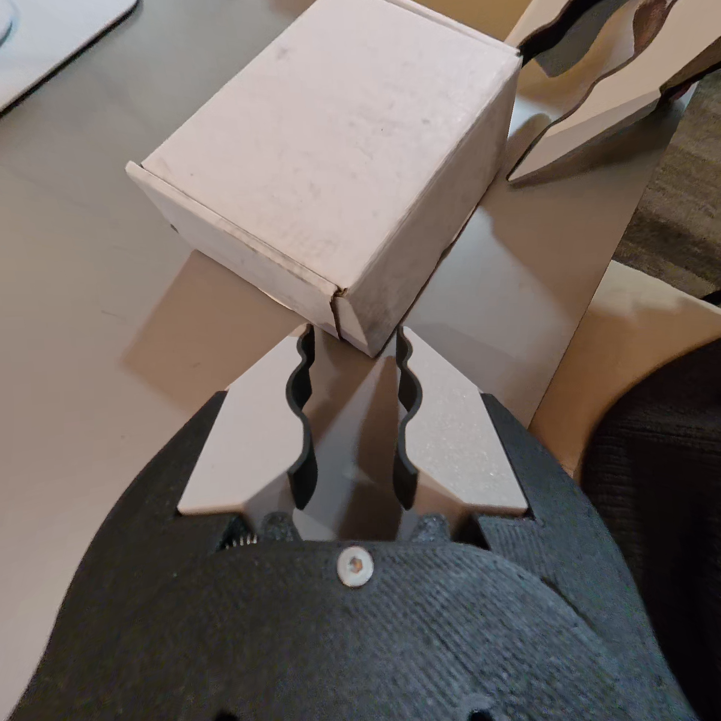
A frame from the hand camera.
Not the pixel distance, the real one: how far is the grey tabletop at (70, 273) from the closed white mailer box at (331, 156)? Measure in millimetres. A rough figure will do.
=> Somewhere around 162 millimeters.
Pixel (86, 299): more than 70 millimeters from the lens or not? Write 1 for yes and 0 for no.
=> 1
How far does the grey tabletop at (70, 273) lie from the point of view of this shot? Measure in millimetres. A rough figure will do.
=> Roughly 170 millimeters from the viewpoint.
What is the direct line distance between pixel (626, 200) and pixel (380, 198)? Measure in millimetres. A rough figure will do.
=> Estimated: 175 millimeters.
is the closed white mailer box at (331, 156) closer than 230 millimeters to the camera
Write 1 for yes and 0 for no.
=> 1
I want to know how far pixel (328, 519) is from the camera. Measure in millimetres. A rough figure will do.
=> It's 139 millimeters away.
